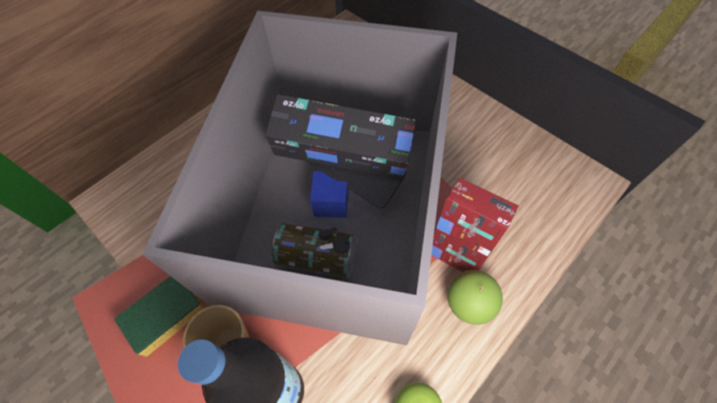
### For this image, determine the depth of the can @ 308,252. In millimeters, please. Number only.
599

### Depth reading at the box @ 340,136 (millimeters)? Number only.
585

### At what distance from the camera does the cube @ 329,197 appear (millimeters)? Number only.
649

